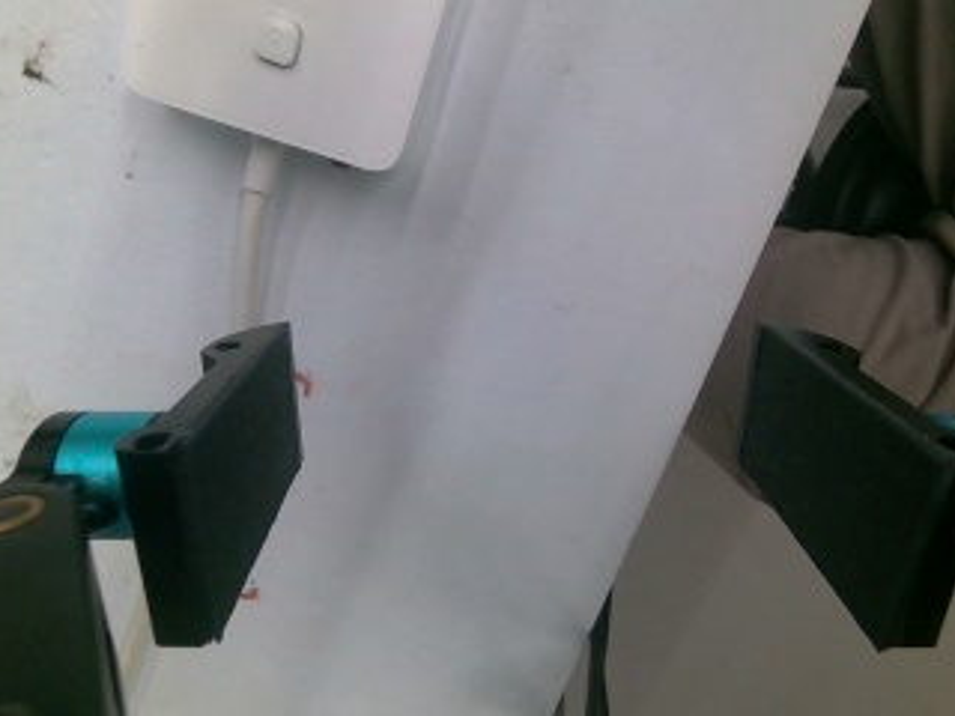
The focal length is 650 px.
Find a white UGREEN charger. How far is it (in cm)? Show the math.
Pixel: (302, 70)
Opposite edges: (129, 85), (419, 85)
Span in pixels = 419 - 129 = 290 px
Physical span ≈ 8.4 cm
Distance = focal length * physical span / span in pixels = 650 * 8.4 / 290 = 18.8 cm
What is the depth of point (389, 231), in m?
0.228
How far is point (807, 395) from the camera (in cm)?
9.3
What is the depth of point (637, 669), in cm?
103.7
